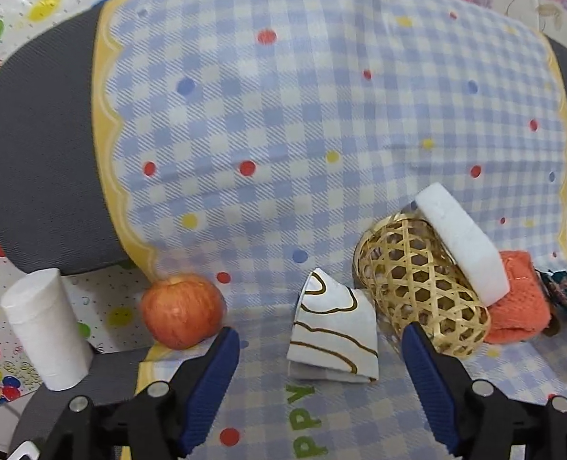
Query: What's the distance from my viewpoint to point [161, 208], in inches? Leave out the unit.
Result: 9.5
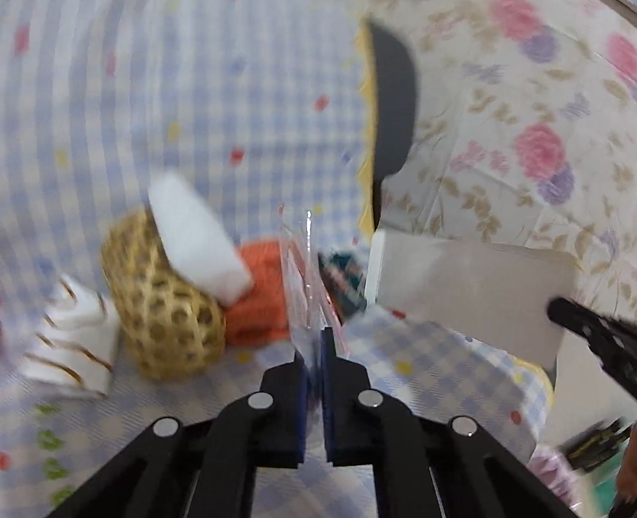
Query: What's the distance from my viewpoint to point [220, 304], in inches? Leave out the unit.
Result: 8.0
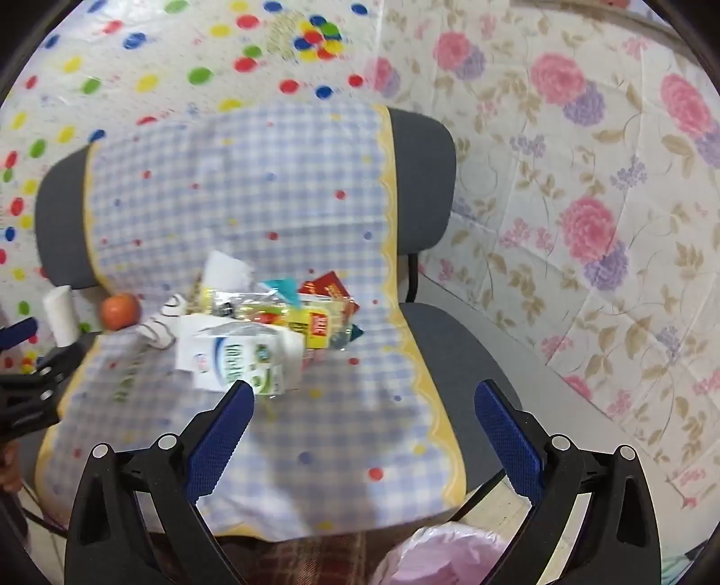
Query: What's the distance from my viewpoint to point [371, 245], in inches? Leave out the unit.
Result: 17.3
